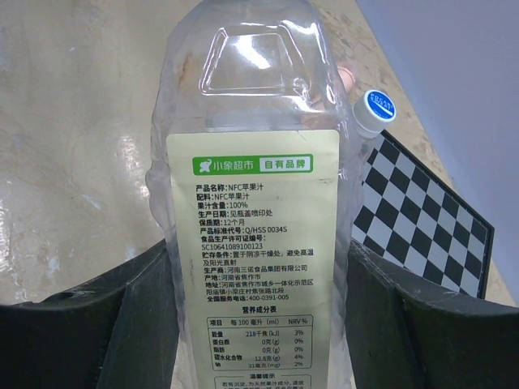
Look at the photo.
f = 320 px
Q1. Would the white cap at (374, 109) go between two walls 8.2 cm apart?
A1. Yes.

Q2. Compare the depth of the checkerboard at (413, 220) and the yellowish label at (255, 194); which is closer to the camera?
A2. That's the yellowish label.

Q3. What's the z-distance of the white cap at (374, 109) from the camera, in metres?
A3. Around 0.229 m.

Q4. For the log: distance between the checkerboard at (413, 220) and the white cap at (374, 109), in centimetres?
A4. My estimate is 30.9 cm.

